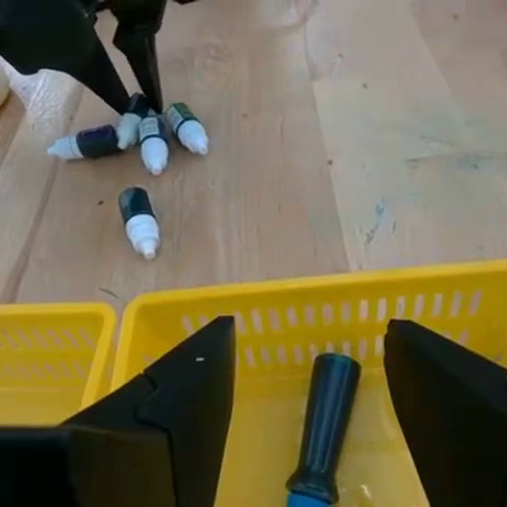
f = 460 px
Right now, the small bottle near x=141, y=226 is 17.1 cm from the gripper tips.
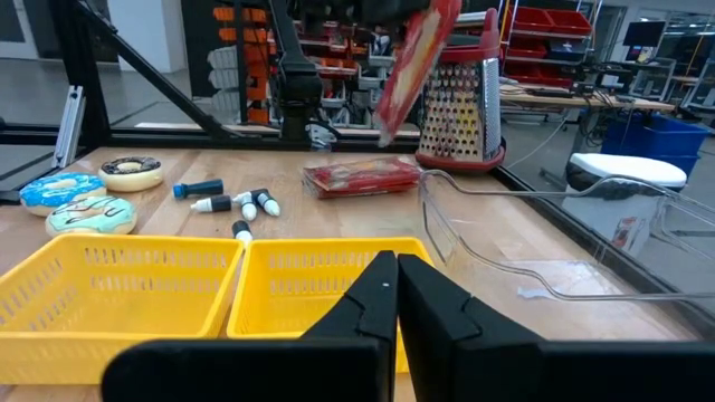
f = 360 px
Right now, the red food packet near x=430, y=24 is 35.9 cm from the gripper tips.
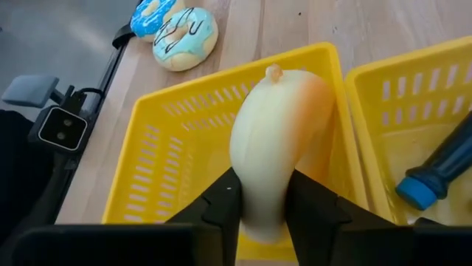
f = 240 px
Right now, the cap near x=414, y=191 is 7.8 cm from the gripper tips.
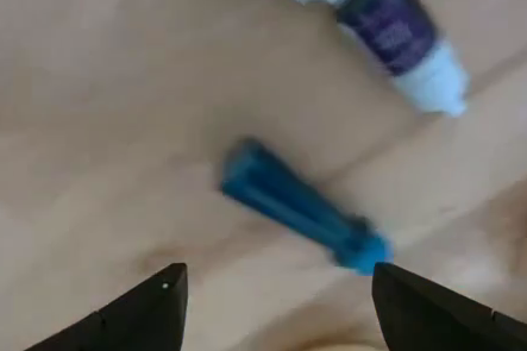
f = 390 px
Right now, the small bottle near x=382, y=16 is 7.4 cm from the gripper tips.
